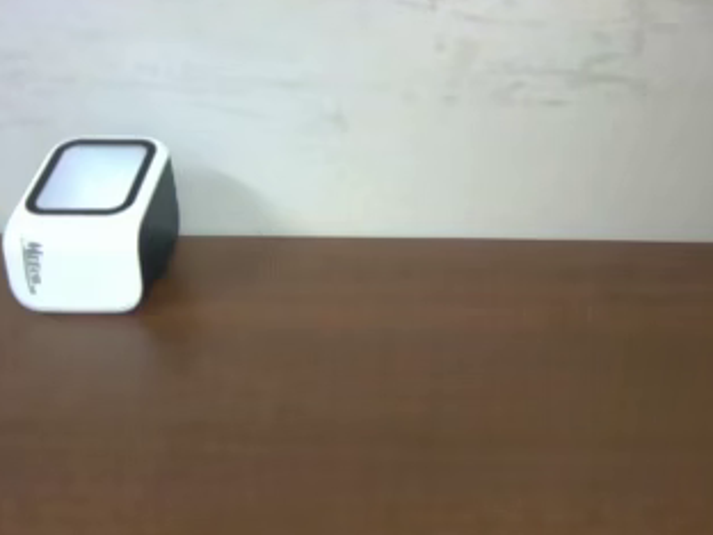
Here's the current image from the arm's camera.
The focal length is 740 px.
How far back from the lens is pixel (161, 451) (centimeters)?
39.4 centimeters.
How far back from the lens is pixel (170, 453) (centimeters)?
39.4 centimeters.
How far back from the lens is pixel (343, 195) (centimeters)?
62.5 centimeters.
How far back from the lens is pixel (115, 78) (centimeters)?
60.9 centimeters.
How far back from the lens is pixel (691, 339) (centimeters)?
46.4 centimeters.
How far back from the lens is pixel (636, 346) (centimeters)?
45.9 centimeters.
